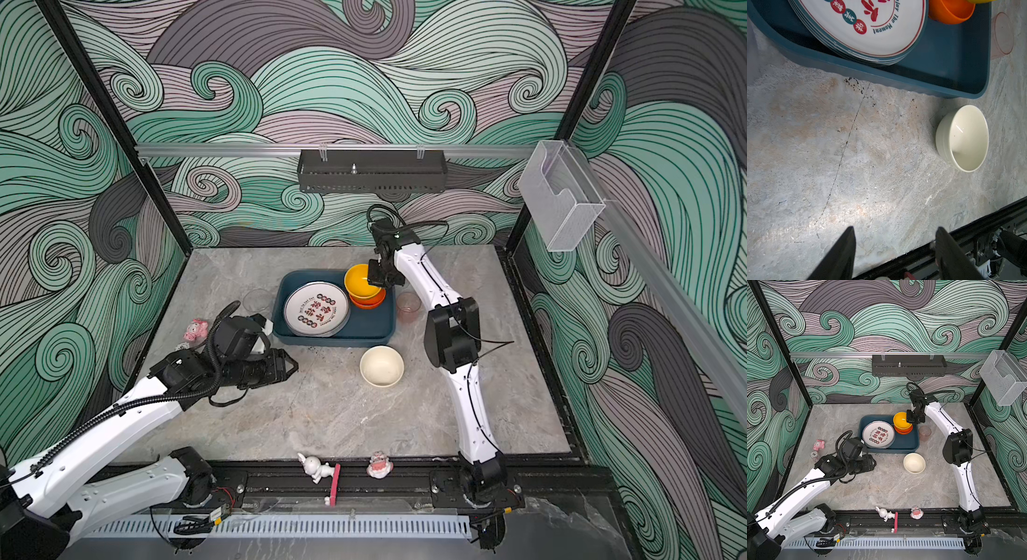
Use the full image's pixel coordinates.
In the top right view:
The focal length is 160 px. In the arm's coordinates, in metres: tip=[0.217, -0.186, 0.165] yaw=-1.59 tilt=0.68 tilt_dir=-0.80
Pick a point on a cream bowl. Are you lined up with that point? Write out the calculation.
Cream bowl: at (963, 138)
Where the gripper would land if it went straight down: (839, 181)
Offset right in the image ~ 0.255 m
Offset up in the image ~ 0.062 m
Image right, in the arm's axes = (cos(yaw), sin(yaw)) = (cos(-1.59), sin(-1.59)) = (-0.019, -1.000)
Image up, in the arm's axes = (-sin(yaw), cos(yaw)) = (1.000, -0.019)
Move = offset right * image right + offset up * image up = 0.255 * (-0.019, -1.000) + 0.062 * (1.000, -0.019) = (0.057, -0.256) m
Target = tip + move = (0.217, -0.186) + (0.057, -0.256) = (0.274, -0.442) m
Length of the move = sqrt(0.057**2 + (-0.256)**2) = 0.262 m
Lined up (within 0.02 m)? 0.262 >= 0.02, so no
